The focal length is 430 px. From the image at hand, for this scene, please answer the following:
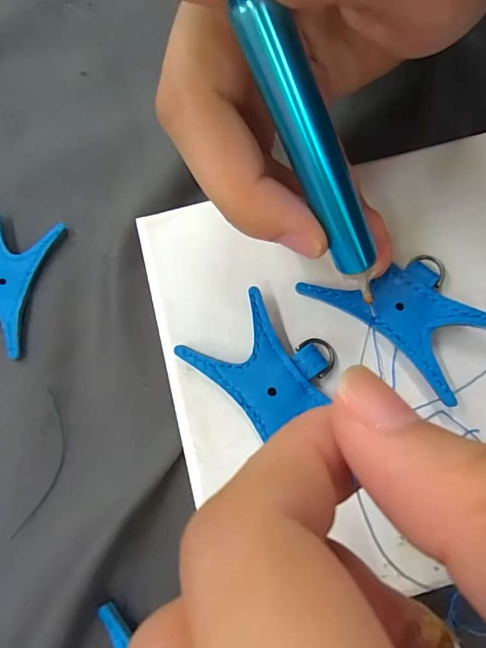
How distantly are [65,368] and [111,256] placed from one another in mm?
42

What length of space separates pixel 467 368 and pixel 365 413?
69 millimetres

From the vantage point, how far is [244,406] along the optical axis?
4.53 inches

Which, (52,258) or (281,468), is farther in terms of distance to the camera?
(52,258)

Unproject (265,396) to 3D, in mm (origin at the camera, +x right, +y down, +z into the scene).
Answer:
(6, 19, 114)

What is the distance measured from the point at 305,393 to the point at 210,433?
0.027 m

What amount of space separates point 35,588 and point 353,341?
112mm

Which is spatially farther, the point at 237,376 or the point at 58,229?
the point at 58,229

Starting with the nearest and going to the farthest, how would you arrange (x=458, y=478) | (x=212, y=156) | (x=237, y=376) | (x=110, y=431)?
(x=458, y=478), (x=212, y=156), (x=237, y=376), (x=110, y=431)

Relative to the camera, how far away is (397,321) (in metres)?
0.117

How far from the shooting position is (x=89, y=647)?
0.127m

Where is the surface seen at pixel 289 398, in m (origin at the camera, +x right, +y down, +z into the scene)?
(0.012, 0.019, 0.114)

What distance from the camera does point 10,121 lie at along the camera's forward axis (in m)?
0.179

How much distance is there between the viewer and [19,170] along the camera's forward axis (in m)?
0.170

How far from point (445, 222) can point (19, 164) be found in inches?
6.28

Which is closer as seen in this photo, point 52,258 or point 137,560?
point 137,560

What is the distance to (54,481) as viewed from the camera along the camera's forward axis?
13.9 centimetres

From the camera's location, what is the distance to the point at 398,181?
5.27 inches

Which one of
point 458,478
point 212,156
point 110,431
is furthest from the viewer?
point 110,431

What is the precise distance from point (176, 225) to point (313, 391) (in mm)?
65

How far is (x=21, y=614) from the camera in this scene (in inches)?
4.89

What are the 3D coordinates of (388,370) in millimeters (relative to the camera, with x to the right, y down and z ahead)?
(40, 12, 117)

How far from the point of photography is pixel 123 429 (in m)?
0.141
